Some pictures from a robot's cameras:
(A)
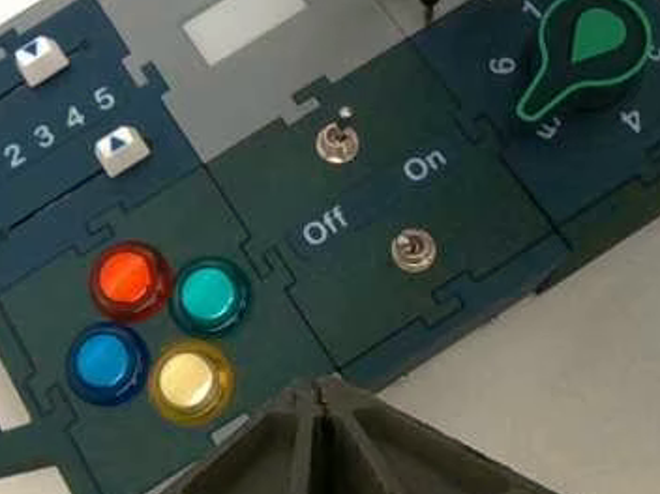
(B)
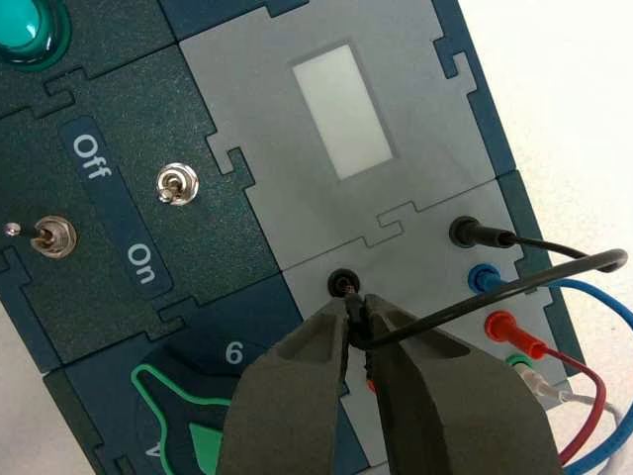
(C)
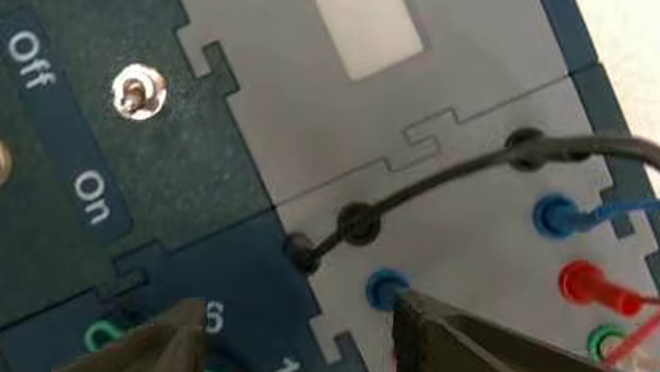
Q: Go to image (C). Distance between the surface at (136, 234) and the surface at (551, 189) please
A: Around 130 mm.
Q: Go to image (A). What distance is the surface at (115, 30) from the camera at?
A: 351 mm, roughly.
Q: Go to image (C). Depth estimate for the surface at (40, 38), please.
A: About 202 mm from the camera.
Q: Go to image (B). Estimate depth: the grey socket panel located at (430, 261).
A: Roughly 179 mm.
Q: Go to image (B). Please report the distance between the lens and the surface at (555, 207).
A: The camera is 180 mm from the surface at (555, 207).
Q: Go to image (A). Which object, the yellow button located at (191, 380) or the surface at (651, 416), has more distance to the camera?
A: The more distant is the surface at (651, 416).
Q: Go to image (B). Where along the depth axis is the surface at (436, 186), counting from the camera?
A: Estimated at 176 mm.
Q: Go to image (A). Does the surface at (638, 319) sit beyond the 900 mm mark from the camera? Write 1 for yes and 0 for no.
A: 0
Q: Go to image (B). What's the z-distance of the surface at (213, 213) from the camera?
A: Maybe 174 mm.
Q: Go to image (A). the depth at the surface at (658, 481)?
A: Approximately 373 mm.
